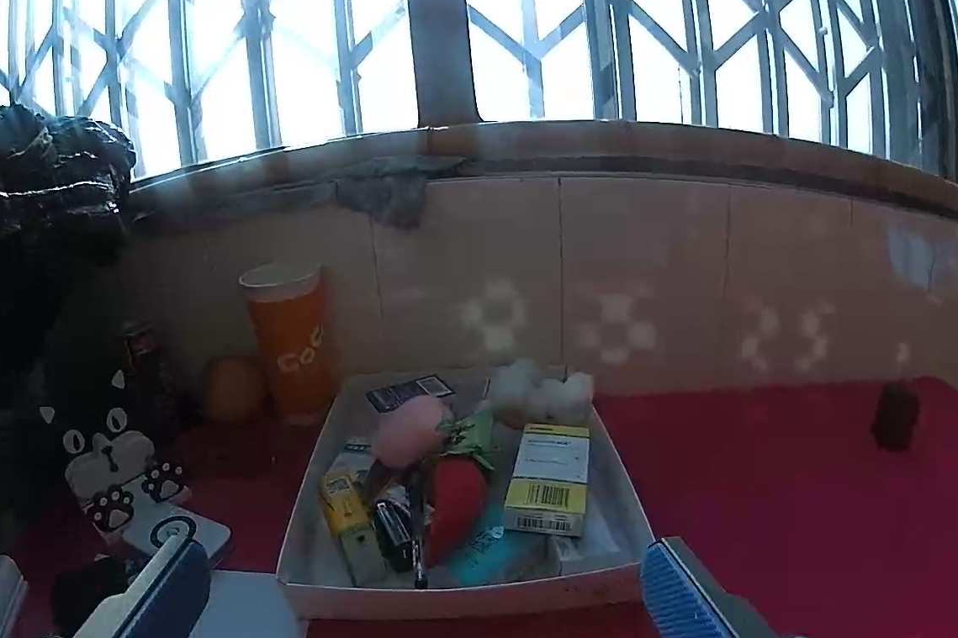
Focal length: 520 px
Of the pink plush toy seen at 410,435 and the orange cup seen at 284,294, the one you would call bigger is the orange cup.
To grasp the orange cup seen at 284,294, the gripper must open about 7 cm.
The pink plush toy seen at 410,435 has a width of 5 cm.
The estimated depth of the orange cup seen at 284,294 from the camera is 48 cm.
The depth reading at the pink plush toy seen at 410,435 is 42 cm.
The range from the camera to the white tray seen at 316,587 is 30 cm.
